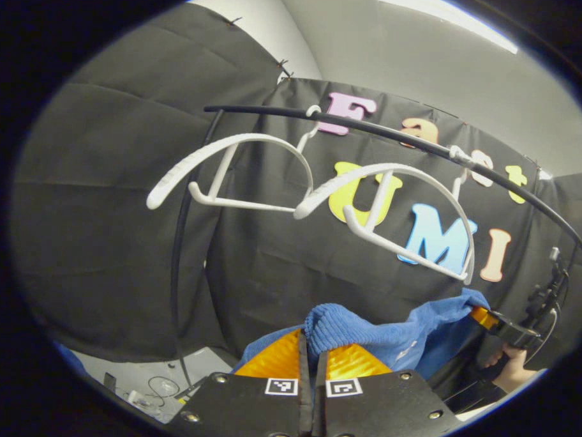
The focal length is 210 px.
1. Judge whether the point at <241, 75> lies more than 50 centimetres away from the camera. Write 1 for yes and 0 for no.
1
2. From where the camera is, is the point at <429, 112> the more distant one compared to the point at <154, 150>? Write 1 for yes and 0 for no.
1
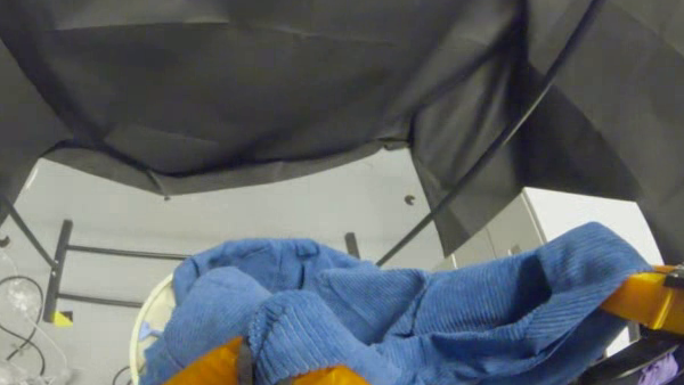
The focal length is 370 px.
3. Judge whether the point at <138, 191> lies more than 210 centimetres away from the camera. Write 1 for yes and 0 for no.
0
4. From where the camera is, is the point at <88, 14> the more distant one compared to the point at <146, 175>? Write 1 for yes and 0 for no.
0
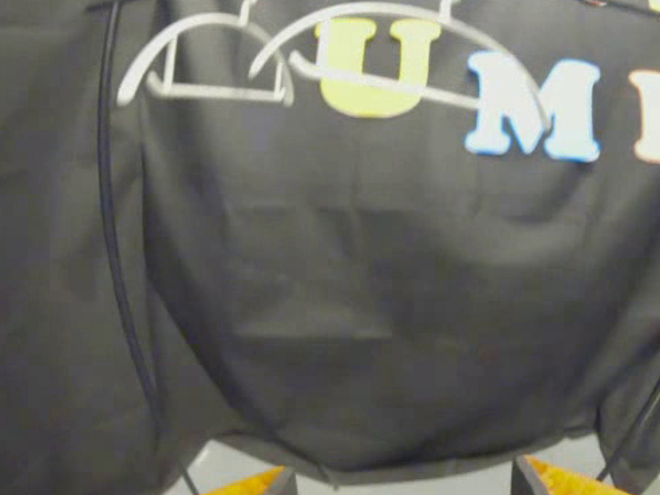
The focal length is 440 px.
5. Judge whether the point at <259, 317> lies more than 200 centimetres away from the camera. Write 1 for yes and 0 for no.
0
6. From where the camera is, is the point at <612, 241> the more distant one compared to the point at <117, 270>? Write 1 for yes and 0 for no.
1
